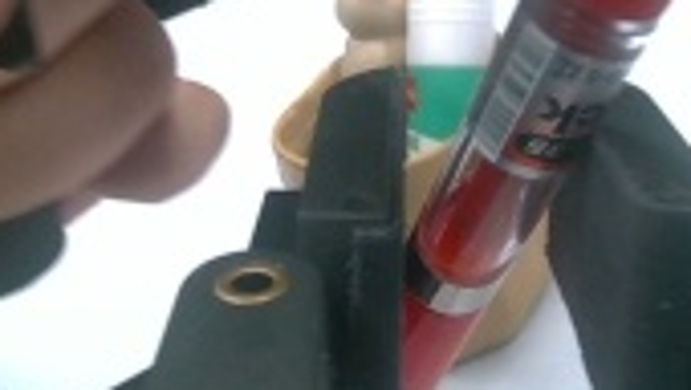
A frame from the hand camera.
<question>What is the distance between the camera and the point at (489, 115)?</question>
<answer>3.8 inches</answer>
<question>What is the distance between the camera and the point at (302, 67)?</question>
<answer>17.3 inches</answer>
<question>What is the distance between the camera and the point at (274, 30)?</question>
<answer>18.9 inches</answer>
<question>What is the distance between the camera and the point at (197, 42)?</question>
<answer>19.3 inches</answer>
